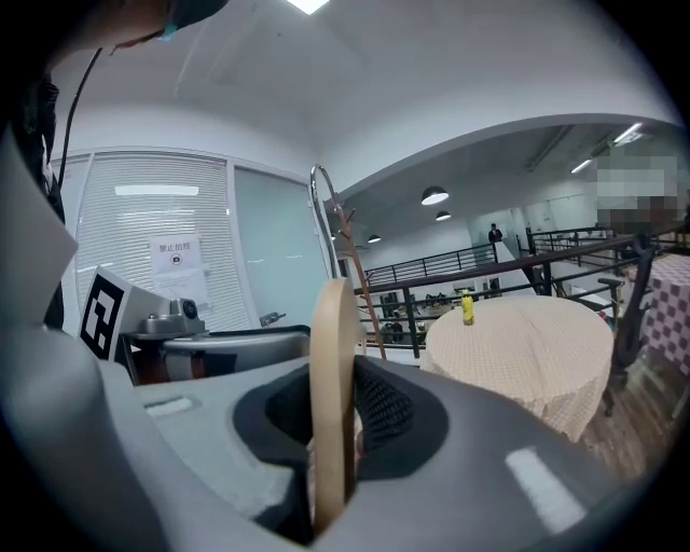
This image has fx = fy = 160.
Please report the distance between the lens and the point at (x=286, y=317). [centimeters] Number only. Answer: 138
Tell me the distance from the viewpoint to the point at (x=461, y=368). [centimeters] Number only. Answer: 60
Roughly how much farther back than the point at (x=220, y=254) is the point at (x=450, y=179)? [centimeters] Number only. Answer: 353
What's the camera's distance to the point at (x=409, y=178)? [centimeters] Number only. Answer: 433
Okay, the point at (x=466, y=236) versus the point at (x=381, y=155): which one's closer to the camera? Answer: point at (x=381, y=155)
